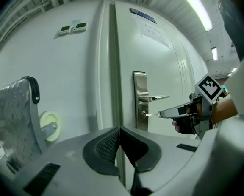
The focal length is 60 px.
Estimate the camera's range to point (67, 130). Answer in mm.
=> around 223 mm
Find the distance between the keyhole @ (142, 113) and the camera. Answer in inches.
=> around 11.3 in
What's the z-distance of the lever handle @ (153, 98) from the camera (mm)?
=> around 241 mm
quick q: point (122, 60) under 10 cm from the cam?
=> nope
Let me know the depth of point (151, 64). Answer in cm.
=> around 31.4 cm
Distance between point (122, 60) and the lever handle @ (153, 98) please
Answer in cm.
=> around 21.0 cm
